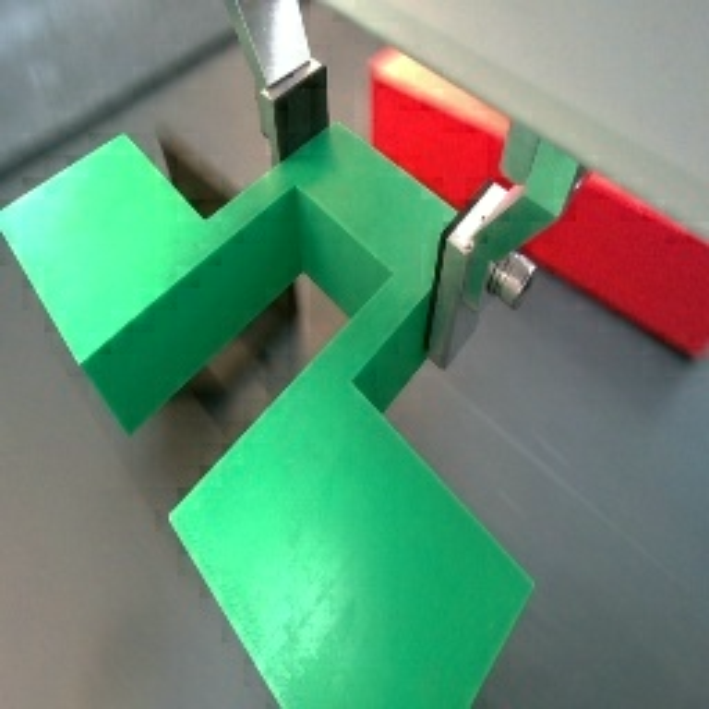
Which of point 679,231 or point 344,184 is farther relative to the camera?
point 679,231

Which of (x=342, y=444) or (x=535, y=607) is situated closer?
(x=342, y=444)

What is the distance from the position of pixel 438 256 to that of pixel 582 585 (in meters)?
0.136

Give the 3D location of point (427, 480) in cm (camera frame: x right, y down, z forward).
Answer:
(1.9, 2.2, 10.1)

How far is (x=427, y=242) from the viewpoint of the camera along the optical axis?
0.137m

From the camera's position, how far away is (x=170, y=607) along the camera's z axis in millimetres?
185

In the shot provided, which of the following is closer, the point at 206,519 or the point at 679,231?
the point at 206,519

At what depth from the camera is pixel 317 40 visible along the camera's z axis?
437 millimetres

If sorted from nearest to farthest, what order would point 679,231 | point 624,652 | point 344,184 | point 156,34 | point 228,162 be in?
point 344,184
point 624,652
point 679,231
point 228,162
point 156,34

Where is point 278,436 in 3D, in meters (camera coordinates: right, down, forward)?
(-0.017, 0.015, 0.105)

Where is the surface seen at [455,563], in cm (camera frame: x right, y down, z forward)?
(2.4, 3.4, 9.3)

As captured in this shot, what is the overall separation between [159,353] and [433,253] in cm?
9.1

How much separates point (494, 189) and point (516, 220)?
0.015 m

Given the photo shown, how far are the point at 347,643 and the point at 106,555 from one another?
160 millimetres

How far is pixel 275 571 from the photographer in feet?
0.296

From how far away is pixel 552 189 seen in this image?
9.4 cm

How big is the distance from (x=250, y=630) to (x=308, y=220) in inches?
4.03

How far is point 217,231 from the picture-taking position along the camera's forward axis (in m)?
0.142

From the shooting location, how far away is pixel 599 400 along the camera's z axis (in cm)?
22.5

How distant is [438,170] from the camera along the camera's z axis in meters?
0.292

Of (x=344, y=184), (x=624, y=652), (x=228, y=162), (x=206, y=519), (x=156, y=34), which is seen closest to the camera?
(x=206, y=519)

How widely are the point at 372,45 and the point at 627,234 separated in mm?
298

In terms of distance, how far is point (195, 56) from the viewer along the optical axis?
420mm
